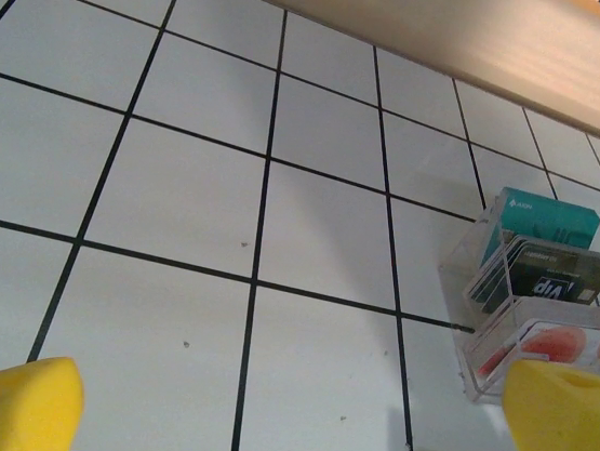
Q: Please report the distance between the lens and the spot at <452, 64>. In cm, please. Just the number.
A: 50.2
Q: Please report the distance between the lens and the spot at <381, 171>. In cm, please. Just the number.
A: 35.0
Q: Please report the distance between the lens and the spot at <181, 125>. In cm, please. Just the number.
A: 29.4
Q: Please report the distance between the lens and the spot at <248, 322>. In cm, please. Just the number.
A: 23.9
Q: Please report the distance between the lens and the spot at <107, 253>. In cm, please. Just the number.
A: 22.8
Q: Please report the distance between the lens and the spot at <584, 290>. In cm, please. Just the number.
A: 29.7
